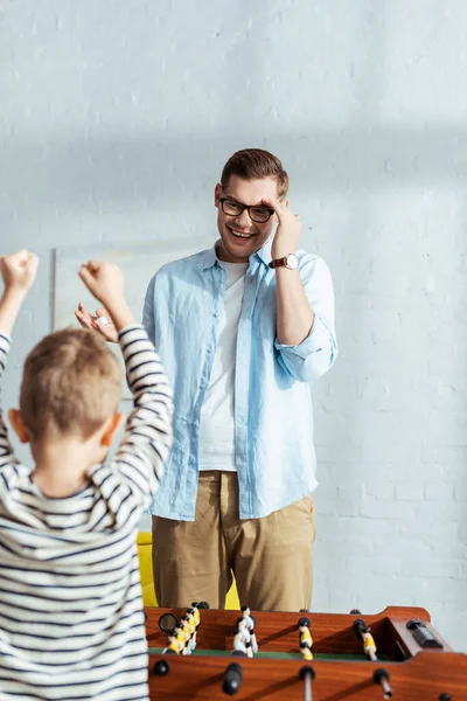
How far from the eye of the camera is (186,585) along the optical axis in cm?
199

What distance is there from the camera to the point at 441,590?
10.8ft

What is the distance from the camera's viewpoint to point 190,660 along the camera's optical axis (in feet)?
4.33

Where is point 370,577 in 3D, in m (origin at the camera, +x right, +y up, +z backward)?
(0.56, -0.93, -3.31)

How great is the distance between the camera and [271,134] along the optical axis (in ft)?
11.1

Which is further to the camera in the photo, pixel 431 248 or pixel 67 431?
pixel 431 248

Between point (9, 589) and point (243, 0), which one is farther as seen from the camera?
point (243, 0)

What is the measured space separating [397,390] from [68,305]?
58.1 inches

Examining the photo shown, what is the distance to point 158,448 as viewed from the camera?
1.24 metres

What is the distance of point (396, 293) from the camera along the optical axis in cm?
331

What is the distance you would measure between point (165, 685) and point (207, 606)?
0.35 metres

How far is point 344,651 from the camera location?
5.16ft

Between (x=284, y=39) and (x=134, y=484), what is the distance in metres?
2.68

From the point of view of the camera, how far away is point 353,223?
10.9ft

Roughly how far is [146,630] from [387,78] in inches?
100

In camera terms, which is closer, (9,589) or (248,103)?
(9,589)

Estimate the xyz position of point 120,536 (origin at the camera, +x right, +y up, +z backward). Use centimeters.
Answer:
(-16, -27, -116)

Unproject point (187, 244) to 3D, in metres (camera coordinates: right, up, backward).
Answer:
(-0.20, 0.45, -3.45)

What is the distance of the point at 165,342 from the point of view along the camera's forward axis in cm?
213

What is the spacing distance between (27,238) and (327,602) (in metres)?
2.04

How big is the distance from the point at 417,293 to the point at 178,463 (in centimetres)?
164
